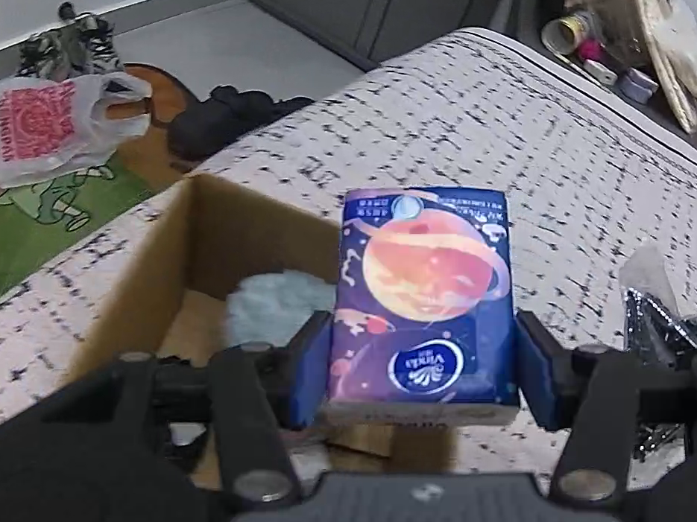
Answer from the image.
If the box drawn around the pale blue plush toy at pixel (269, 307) is expanded until it covers the blue tissue pack too, which vertical edge of the box stays where it was, the left or right one?
Left
Drawing a vertical divider line midway between the blue tissue pack and the pale blue plush toy, which side of it is the pale blue plush toy on, right or left?
Left
